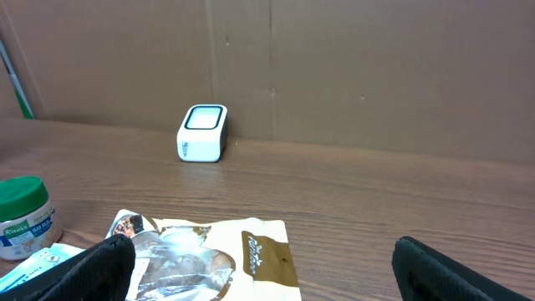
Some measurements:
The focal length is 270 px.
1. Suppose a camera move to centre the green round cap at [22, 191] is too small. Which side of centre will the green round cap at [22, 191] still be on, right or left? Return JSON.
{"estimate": "left"}
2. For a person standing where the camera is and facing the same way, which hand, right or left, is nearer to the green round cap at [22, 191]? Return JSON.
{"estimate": "left"}
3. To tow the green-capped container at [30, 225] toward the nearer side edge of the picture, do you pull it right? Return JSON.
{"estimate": "no"}
